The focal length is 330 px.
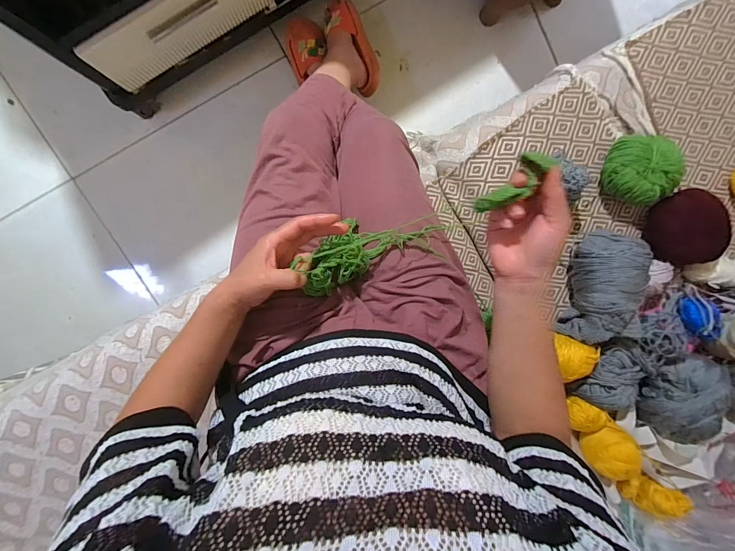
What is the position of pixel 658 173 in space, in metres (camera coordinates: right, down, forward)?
(0.391, -0.137, 0.445)

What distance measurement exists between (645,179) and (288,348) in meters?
0.52

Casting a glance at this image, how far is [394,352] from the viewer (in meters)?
0.37

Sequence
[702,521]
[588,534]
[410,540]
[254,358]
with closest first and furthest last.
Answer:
[410,540] < [588,534] < [254,358] < [702,521]

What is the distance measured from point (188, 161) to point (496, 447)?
90.1 cm

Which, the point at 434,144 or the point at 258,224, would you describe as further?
the point at 434,144

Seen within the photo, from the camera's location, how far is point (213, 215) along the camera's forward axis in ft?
2.91

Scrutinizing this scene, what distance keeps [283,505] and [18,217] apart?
0.96 meters

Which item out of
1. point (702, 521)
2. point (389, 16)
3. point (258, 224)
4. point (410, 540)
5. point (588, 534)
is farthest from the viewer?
point (389, 16)

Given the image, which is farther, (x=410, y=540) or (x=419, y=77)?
(x=419, y=77)

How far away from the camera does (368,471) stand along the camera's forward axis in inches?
9.32

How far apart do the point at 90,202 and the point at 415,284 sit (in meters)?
0.82

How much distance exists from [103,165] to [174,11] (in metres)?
0.40

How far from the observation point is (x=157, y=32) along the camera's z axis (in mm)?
589

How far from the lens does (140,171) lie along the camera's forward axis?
31.57 inches

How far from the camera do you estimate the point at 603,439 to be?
1.671ft

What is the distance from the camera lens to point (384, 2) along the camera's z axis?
30.74 inches

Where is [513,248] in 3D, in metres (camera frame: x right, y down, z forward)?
(0.144, -0.027, 0.328)

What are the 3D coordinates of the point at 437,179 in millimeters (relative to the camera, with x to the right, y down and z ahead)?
(110, -152, 523)

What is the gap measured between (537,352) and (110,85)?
0.86 metres

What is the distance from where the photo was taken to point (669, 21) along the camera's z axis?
1.515ft

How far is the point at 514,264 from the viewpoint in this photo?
32.6cm

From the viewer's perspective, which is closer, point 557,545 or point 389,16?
point 557,545
